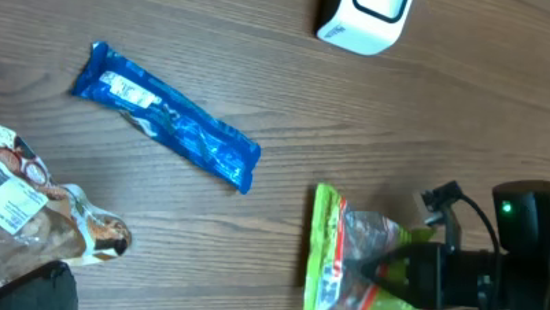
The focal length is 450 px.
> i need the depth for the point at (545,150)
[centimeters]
72.2 centimeters
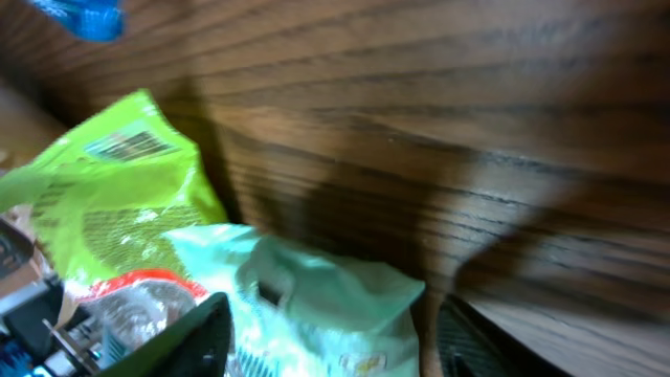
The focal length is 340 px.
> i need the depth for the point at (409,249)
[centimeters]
10.1 centimeters
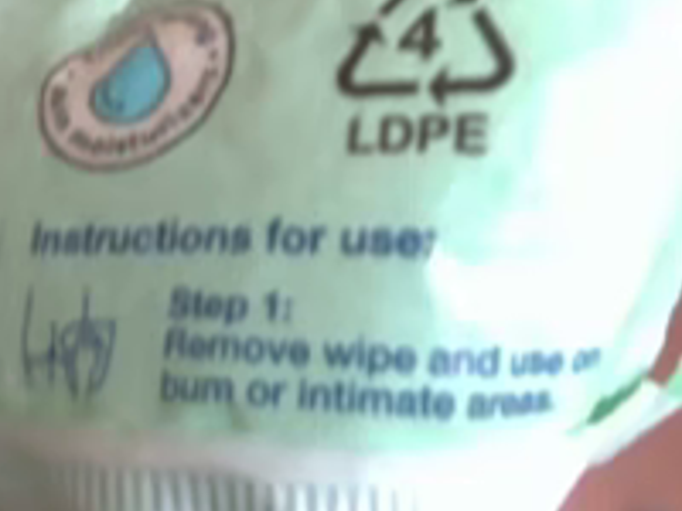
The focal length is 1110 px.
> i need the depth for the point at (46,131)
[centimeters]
7.1 centimeters
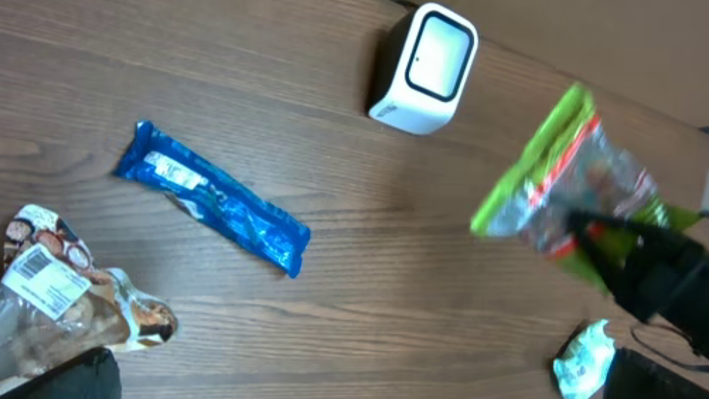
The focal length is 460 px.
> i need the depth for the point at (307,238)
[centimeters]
47.8 centimeters
